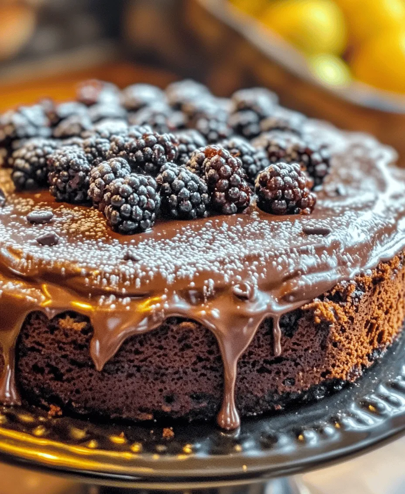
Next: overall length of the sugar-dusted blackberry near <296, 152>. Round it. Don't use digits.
three centimetres
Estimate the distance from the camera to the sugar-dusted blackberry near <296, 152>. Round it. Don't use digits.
thirty-three centimetres
